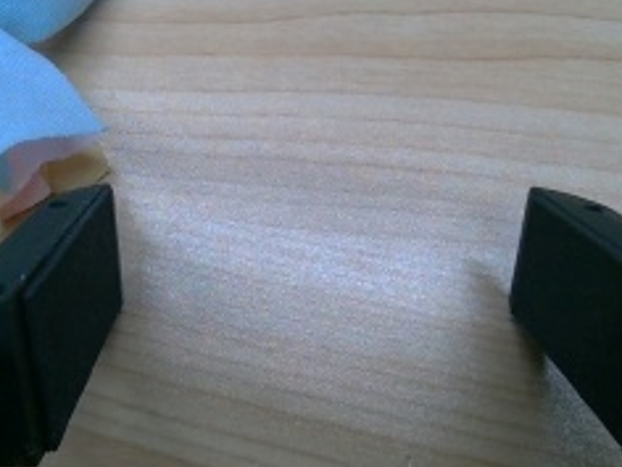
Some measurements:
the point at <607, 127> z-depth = 0.124m
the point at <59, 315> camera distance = 0.067m
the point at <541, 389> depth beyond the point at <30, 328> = 0.040m
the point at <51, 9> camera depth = 0.110m
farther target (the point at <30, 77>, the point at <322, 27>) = the point at <322, 27>
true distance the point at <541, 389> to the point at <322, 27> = 0.088m
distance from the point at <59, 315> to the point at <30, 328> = 0.007m
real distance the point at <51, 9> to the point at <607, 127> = 0.118m
